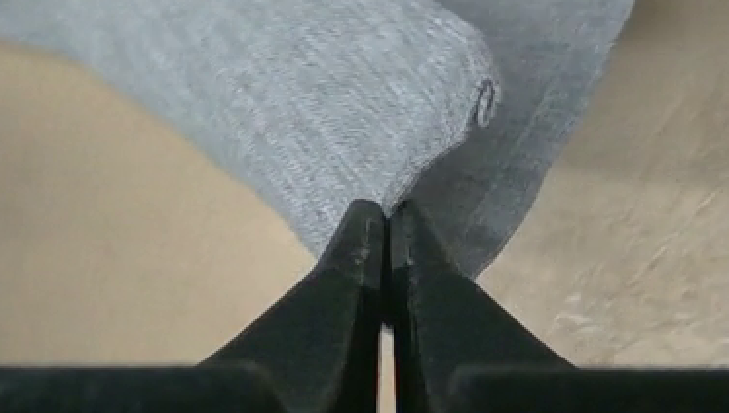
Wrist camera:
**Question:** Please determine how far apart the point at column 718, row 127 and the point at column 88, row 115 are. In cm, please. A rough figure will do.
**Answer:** 23

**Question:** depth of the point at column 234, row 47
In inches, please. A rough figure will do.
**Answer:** 8

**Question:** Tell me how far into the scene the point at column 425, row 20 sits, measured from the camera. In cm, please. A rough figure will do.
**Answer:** 18

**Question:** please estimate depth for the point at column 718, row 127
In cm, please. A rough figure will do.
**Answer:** 23

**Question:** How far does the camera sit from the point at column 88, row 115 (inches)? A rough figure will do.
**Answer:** 13

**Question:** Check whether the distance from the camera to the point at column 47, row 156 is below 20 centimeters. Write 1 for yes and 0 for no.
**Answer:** 0

